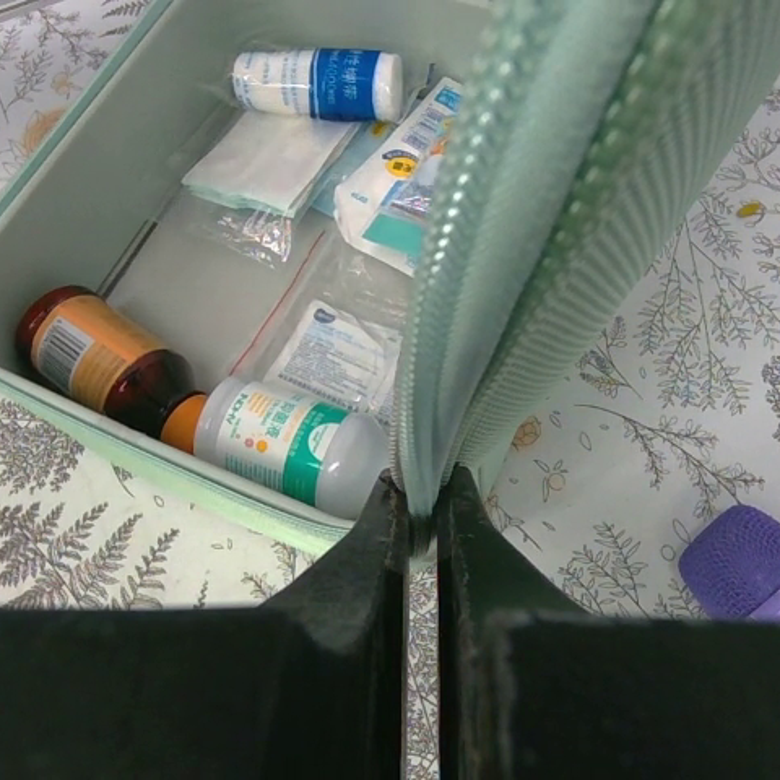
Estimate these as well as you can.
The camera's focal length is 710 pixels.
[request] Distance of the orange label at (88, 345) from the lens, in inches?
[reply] Roughly 11.6 inches.
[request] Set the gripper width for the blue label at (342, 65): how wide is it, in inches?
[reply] The blue label at (342, 65): about 1.2 inches.
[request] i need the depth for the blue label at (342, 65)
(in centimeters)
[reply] The blue label at (342, 65) sits about 34.4 centimeters away.
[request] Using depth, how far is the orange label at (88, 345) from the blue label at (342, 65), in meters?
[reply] I get 0.180 meters.
